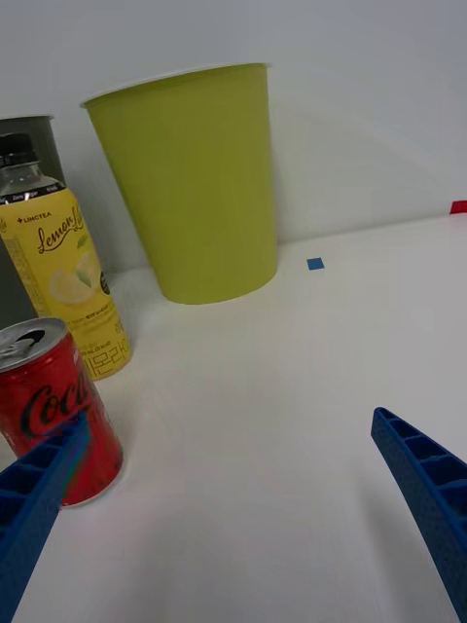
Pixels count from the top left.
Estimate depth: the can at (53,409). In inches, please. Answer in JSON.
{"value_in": 7.7}
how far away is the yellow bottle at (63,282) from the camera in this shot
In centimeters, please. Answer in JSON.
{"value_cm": 30.2}
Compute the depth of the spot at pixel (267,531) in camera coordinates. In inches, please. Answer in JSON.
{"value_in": 7.6}
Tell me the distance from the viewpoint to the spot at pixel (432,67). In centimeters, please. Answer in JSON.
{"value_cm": 47.9}
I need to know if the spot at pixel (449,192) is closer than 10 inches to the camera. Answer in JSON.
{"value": false}
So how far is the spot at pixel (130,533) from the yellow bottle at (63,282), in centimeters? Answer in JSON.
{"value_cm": 19.0}
